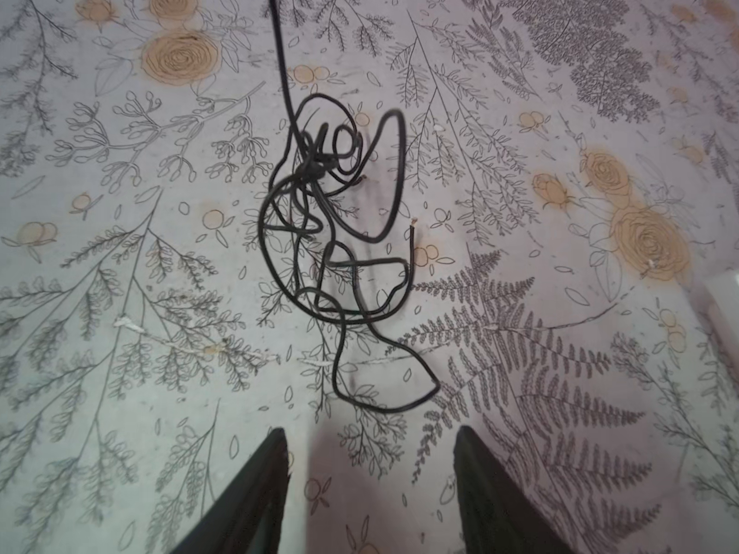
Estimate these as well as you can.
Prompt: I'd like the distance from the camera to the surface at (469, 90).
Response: 182 mm.

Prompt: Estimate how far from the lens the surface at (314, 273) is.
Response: 135 mm.

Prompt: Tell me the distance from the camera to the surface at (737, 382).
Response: 142 mm.

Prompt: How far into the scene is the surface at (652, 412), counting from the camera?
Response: 133 mm.

